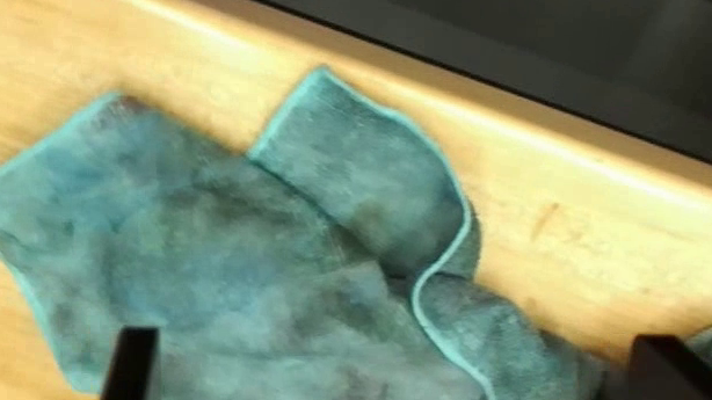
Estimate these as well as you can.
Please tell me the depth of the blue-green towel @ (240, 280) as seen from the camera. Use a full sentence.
The blue-green towel @ (240, 280) lies at roughly 38.1 cm from the camera.
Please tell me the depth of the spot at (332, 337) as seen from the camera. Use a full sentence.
The spot at (332, 337) lies at roughly 37.8 cm from the camera.
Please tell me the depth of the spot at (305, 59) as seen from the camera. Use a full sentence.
The spot at (305, 59) lies at roughly 35.8 cm from the camera.
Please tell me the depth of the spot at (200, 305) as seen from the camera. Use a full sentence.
The spot at (200, 305) lies at roughly 38.8 cm from the camera.
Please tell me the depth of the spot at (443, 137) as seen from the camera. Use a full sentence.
The spot at (443, 137) lies at roughly 36.5 cm from the camera.
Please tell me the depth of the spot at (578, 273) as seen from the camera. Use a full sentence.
The spot at (578, 273) lies at roughly 38.5 cm from the camera.
